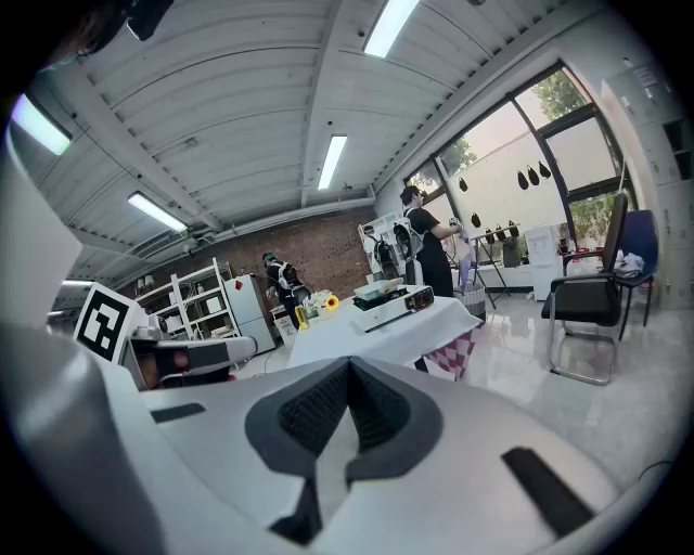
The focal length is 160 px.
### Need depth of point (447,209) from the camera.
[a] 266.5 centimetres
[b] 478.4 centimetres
[a] 266.5 centimetres

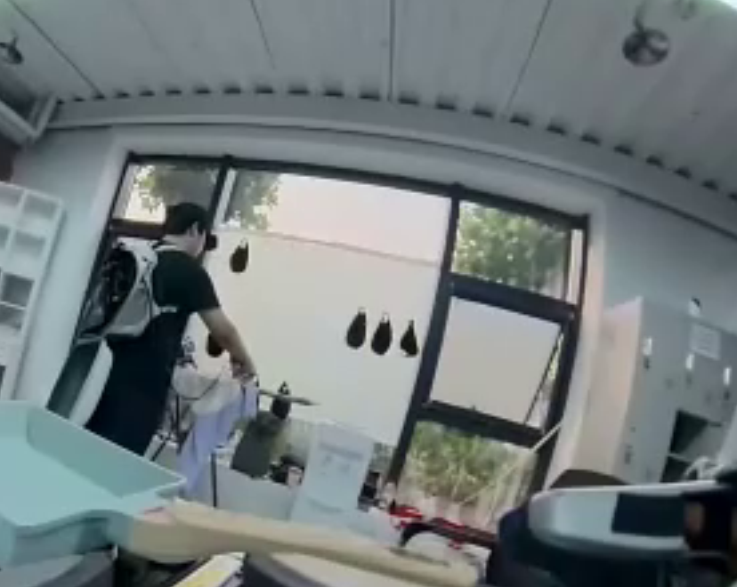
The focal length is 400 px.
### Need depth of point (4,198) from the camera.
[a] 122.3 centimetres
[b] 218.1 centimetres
[b] 218.1 centimetres

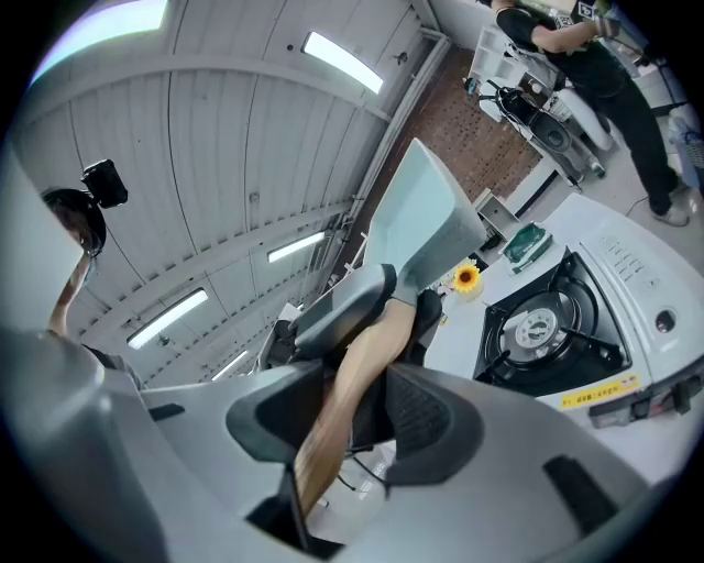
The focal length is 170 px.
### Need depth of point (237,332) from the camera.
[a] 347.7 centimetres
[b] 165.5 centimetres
[a] 347.7 centimetres

